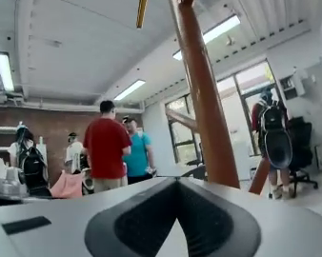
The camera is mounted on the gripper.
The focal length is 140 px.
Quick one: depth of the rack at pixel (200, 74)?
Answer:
Approx. 0.14 m.
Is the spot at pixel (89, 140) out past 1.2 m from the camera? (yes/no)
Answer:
Yes.
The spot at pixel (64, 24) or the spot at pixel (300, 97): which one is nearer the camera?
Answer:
The spot at pixel (64, 24).
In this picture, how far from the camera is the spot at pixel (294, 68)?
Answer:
Approx. 1.85 m.
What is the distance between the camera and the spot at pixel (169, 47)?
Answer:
Approx. 2.53 m.
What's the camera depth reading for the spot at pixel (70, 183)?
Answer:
Approx. 2.68 m.
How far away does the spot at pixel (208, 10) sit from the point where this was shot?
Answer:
Approx. 1.48 m.
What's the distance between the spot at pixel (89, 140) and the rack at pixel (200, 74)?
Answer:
Approx. 1.80 m.
